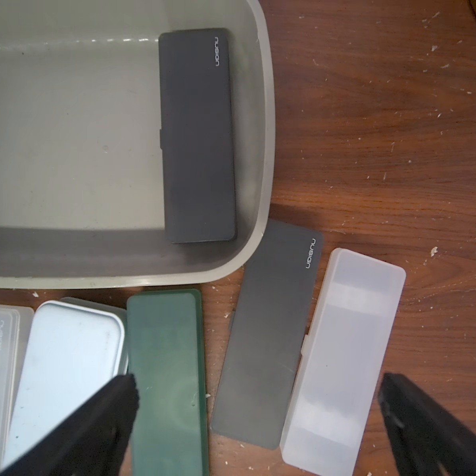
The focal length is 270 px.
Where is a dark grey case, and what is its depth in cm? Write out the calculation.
Pixel: (271, 314)
Edges: (231, 325), (302, 341)
Size in pixels = √((302 − 231)² + (341 − 325)²) = 73 px
Real size ≈ 6.9 cm
Depth = focal length × real size ÷ size in pixels = 270 × 6.9 ÷ 73 = 25.5 cm
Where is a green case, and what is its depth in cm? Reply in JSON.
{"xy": [165, 321], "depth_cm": 25.6}
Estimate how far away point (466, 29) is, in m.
0.30
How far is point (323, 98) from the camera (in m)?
0.29
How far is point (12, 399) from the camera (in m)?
0.26
